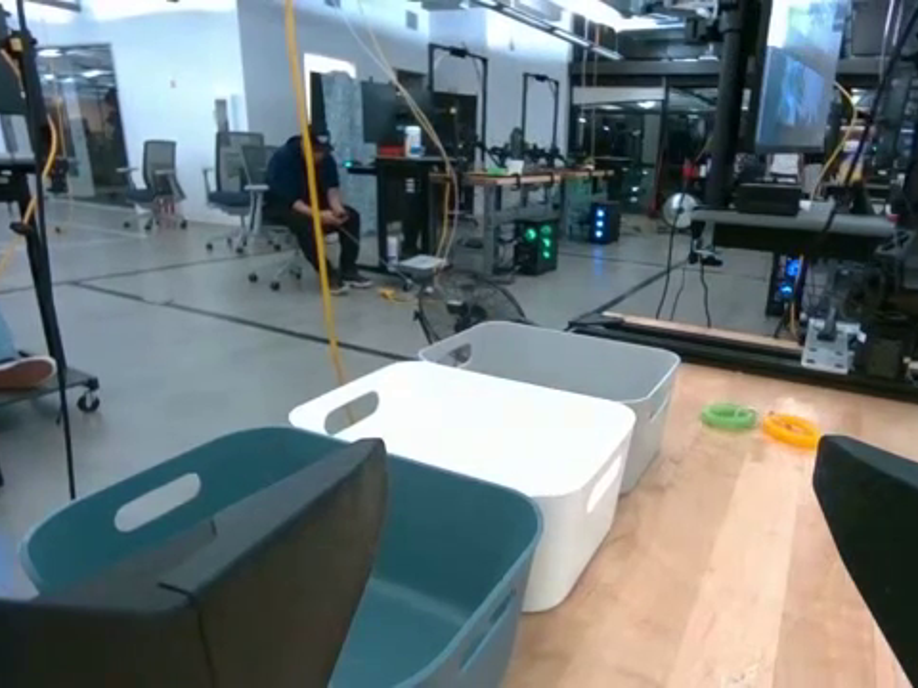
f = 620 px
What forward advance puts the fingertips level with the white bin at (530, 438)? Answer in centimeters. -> It's 30.5 cm.
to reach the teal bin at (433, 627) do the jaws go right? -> Nope.
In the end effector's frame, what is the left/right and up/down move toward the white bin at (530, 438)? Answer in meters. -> Go 0.017 m to the left and 0.158 m down.
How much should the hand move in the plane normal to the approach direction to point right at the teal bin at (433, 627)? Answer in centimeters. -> Aligning the claw with the teal bin at (433, 627) in the end effector's frame takes 6.6 cm to the left and 19.0 cm down.
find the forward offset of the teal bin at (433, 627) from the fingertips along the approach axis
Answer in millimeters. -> 157 mm or so.
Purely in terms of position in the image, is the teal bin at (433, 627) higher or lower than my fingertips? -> In the image, the teal bin at (433, 627) appears lower than the fingertips.
